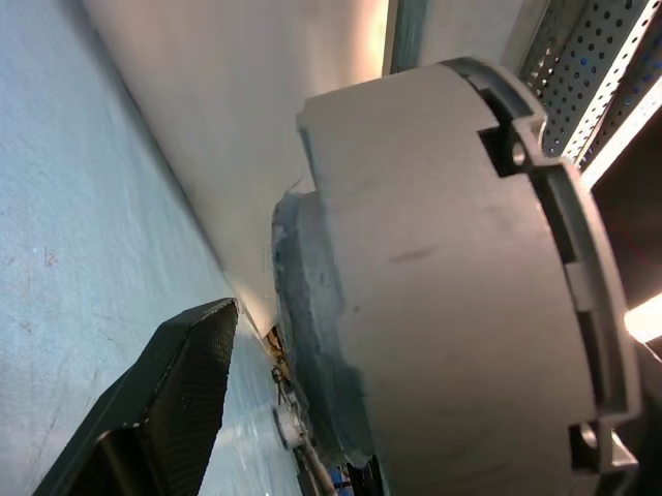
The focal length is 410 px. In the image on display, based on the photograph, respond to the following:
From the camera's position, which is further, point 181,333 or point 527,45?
point 527,45

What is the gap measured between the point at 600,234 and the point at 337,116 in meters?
0.046

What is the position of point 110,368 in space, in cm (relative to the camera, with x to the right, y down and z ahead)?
(-12.5, 6.3, 23.0)

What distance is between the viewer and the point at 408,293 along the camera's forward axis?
0.202ft

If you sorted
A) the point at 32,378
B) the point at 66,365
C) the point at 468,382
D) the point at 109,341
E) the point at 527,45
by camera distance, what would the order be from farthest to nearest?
the point at 527,45 → the point at 109,341 → the point at 66,365 → the point at 32,378 → the point at 468,382

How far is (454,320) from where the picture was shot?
0.201ft

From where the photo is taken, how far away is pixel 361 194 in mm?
65

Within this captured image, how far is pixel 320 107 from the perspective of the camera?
0.076 meters

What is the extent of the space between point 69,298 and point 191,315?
0.166 meters

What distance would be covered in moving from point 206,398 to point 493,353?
5.7 centimetres

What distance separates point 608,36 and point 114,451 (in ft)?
2.003

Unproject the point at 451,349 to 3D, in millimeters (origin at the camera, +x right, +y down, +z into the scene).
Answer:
(18, 14, 61)

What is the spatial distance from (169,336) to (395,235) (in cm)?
4.7

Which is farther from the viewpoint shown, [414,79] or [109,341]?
[109,341]

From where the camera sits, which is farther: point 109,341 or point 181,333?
point 109,341

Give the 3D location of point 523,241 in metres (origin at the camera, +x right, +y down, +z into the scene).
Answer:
(0.029, -0.002, 0.062)

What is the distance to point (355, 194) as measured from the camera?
0.215ft

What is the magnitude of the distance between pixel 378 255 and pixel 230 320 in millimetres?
57

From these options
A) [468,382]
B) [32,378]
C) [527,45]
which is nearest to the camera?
[468,382]

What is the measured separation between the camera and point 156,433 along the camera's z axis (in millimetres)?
65

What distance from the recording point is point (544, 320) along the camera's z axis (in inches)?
2.41

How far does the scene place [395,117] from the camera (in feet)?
0.230

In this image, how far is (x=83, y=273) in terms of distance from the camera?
0.238 meters
